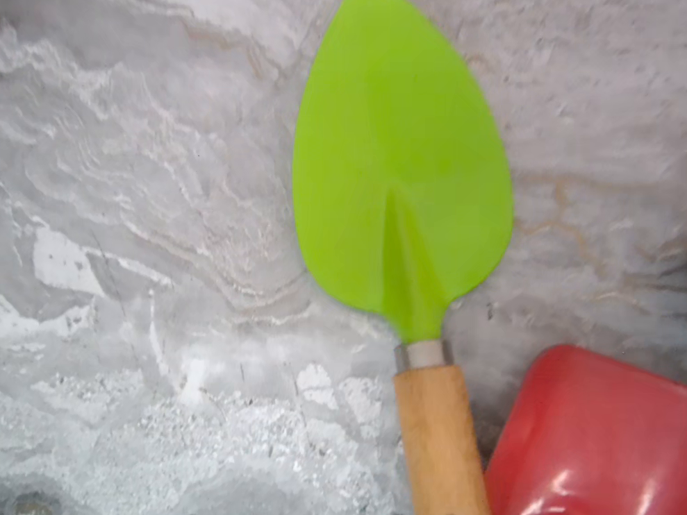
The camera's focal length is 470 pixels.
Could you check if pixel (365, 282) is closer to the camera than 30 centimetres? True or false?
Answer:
true
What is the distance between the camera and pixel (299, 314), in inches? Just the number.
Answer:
6.6
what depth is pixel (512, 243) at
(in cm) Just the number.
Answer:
16.6
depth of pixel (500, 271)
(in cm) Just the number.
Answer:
16.5
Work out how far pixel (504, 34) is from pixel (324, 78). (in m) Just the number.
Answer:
0.065
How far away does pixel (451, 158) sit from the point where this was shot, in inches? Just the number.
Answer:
6.3
